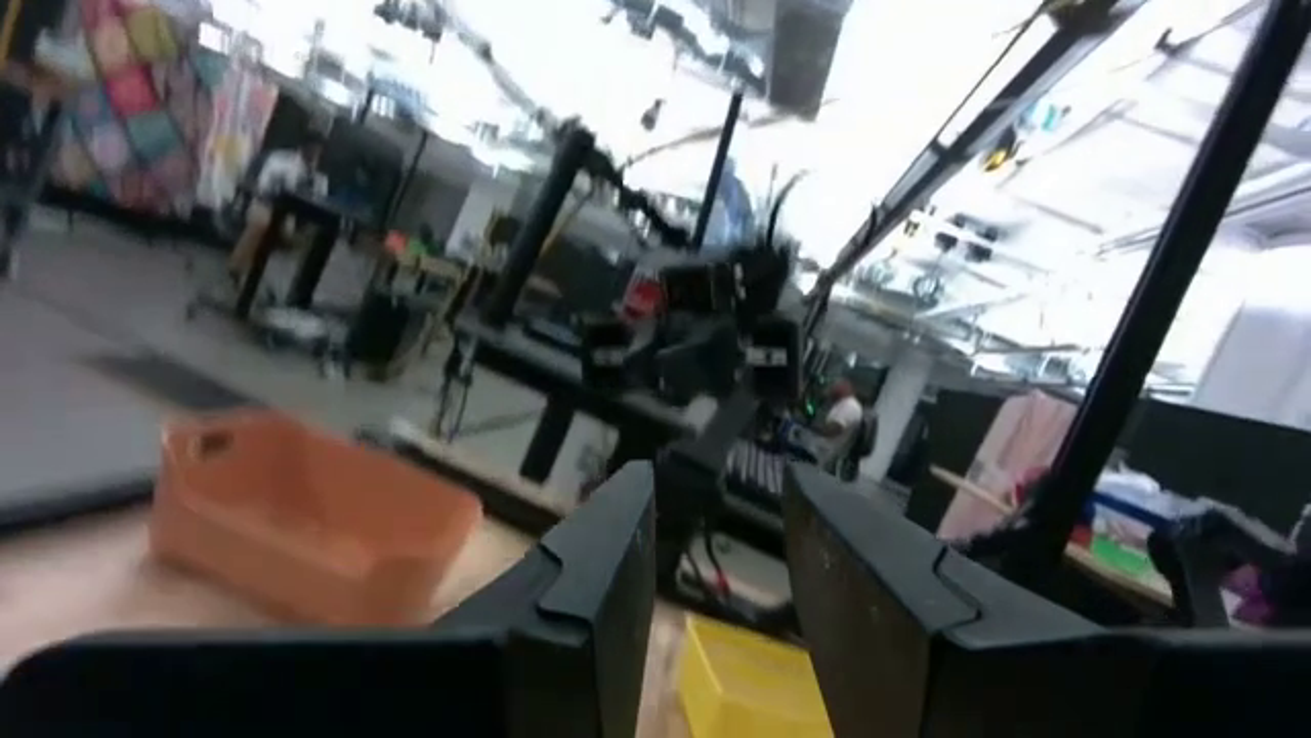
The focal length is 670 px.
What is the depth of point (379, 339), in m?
4.064
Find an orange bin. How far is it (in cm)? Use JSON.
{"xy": [293, 513], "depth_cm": 54.6}
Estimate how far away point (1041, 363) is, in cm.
471.4
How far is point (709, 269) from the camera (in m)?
0.548
